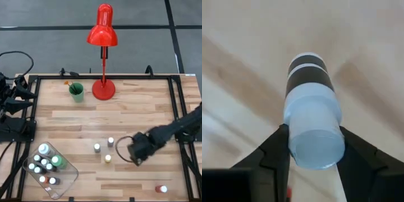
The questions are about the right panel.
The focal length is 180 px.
Question: is the dark bottle at 311,109 thinner than 16 millimetres across
[A] No
[B] Yes
Answer: [A] No

